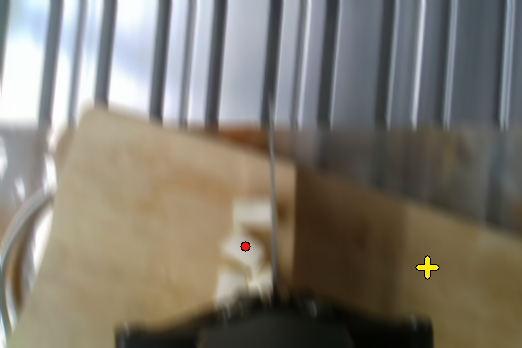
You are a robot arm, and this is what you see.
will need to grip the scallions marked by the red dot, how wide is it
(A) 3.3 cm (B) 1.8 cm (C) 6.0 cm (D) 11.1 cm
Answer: (B)
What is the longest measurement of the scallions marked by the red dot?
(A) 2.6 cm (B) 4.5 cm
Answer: (A)
